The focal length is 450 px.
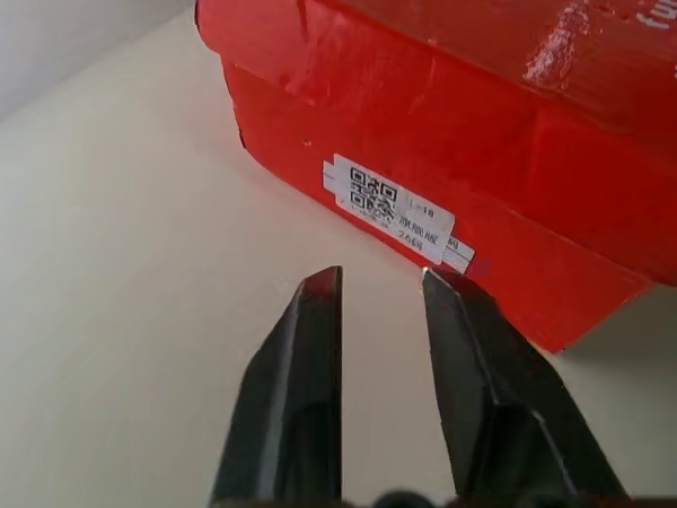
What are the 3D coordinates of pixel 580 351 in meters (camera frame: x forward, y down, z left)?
(0.147, 0.033, -0.082)

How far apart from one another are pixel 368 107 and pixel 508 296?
77 mm

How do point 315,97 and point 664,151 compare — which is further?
point 315,97

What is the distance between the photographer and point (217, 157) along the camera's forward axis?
217mm

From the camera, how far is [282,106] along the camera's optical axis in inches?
6.36

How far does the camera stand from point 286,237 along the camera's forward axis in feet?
0.626

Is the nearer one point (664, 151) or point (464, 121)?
point (664, 151)

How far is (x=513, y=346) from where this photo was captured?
67mm

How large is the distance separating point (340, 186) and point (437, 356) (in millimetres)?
104

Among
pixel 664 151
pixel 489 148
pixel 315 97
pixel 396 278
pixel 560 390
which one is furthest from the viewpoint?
pixel 396 278

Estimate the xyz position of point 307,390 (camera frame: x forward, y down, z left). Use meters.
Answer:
(0.062, 0.019, 0.004)

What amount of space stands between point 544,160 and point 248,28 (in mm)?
99

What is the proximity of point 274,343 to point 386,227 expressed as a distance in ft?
0.356

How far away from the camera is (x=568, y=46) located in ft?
0.356

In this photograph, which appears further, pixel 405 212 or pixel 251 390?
pixel 405 212

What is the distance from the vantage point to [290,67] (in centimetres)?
14.1

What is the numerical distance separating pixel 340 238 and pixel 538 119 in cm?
10.2

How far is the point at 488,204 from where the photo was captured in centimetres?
12.3

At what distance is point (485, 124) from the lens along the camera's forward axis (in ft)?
0.357

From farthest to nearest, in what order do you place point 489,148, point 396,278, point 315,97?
point 396,278 → point 315,97 → point 489,148

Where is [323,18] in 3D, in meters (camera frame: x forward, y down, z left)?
(0.124, -0.066, 0.004)

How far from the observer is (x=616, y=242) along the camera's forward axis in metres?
0.103

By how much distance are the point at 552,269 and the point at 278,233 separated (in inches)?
4.35
